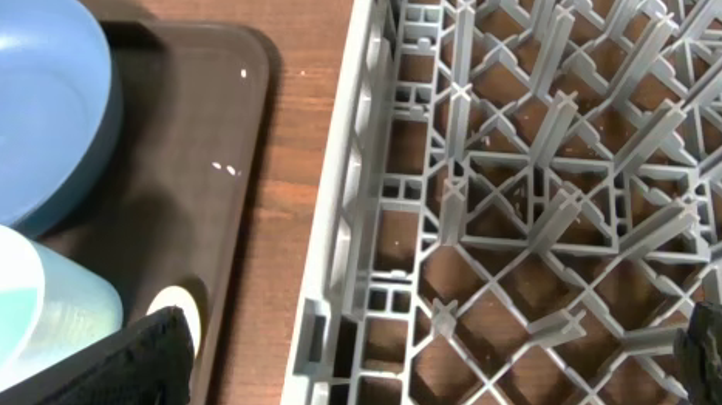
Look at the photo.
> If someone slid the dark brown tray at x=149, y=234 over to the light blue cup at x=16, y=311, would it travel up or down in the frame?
Down.
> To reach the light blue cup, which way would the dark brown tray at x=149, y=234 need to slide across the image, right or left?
Left.
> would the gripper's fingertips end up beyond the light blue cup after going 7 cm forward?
No.
